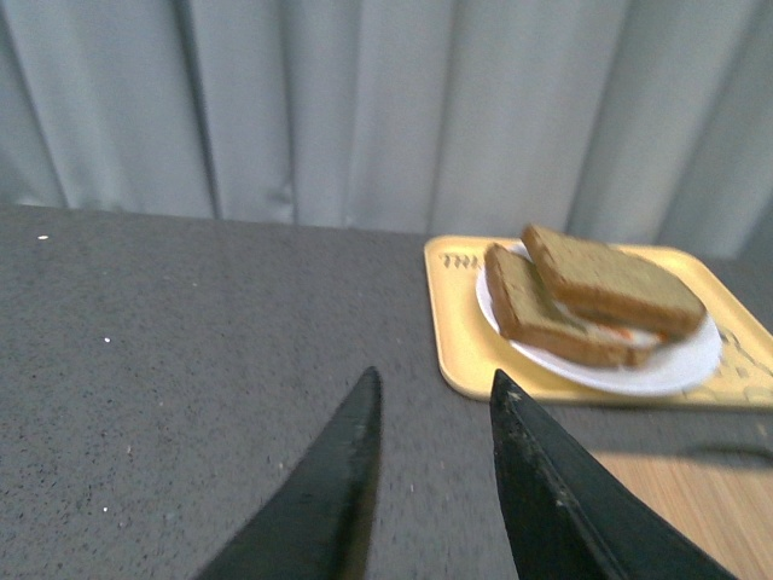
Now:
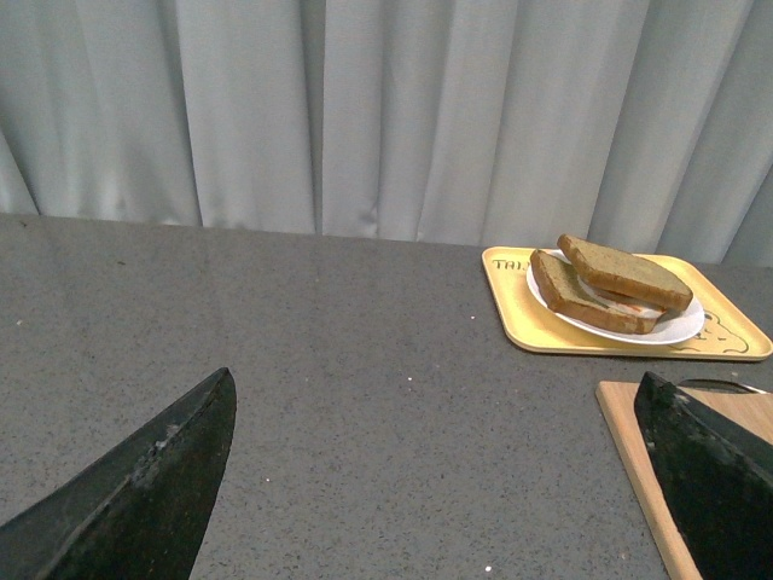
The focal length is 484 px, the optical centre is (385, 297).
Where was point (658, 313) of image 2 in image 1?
[657, 340]
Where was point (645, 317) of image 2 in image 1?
[638, 346]
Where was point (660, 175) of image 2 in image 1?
[663, 144]
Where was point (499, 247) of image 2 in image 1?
[450, 236]
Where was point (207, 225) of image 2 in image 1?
[72, 205]
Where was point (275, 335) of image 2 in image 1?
[106, 371]
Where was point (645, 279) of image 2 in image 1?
[640, 292]
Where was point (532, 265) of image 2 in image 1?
[486, 265]
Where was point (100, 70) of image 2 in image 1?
out of view
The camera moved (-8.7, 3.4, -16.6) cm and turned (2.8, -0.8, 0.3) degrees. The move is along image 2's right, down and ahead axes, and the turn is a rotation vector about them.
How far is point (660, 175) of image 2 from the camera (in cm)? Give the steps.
Match in image 1: (663, 144)
Lens distortion: small
With the camera's turn undone = (663, 144) rotated by (-2.8, 0.8, -0.3) degrees = (667, 167)
Disparity in y = 167 - 175 = -8 px, too small to triangulate
Depth ≈ 66.8 cm
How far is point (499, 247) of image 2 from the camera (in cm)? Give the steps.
Match in image 1: (450, 236)
Lens distortion: small
With the camera's turn undone = (450, 236) rotated by (-2.8, 0.8, -0.3) degrees = (456, 259)
Disparity in x = 456 - 499 = -43 px
Pixels from centre = 456 - 385 = 71 px
Depth = (focal length * move right - pixels from centre * move ahead) / disparity = (484 * (-8.7) - 71 * (-16.6)) / (-43) = (-4210.8 - (-1178.6)) / (-43) = -3032.2 / (-43) = 70.5 cm
